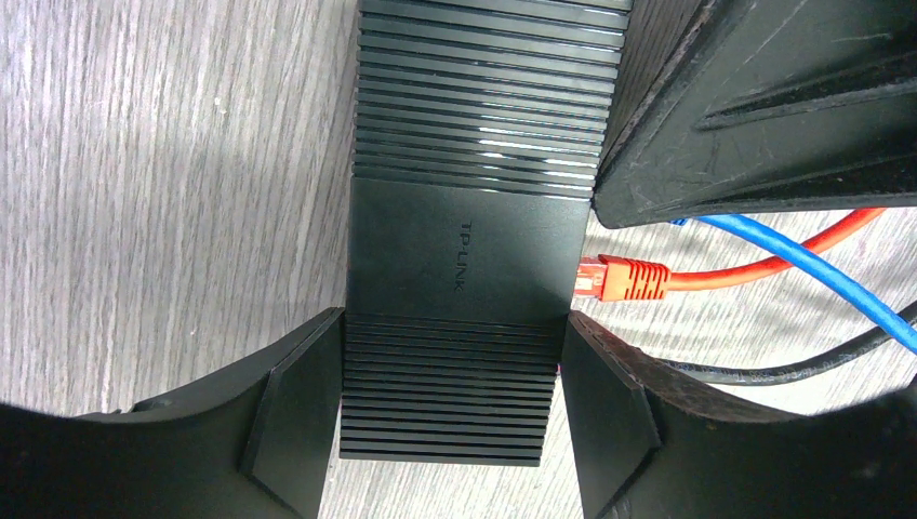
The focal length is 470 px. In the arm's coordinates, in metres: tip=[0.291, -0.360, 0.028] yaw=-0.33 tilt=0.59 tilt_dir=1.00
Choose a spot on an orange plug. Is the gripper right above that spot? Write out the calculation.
Orange plug: at (615, 278)
Going straight down, the gripper lands at: (448, 318)
Gap right in the picture ≈ 0.051 m
Gap up in the picture ≈ 0.013 m
Picture right, in the arm's axes = (cos(yaw), sin(yaw)) = (cos(-0.33), sin(-0.33)) = (0.946, -0.324)
Picture up, in the arm's axes = (-sin(yaw), cos(yaw)) = (0.324, 0.946)
Move = gap right × picture right + gap up × picture up = 0.051 × (0.946, -0.324) + 0.013 × (0.324, 0.946) = (0.052, -0.004) m
Target = tip + move = (0.291, -0.360) + (0.052, -0.004) = (0.343, -0.364) m
Distance to move = √(0.052² + (-0.004)²) = 0.052 m
Lined up (within 0.02 m)? 0.052 ≥ 0.02, so no
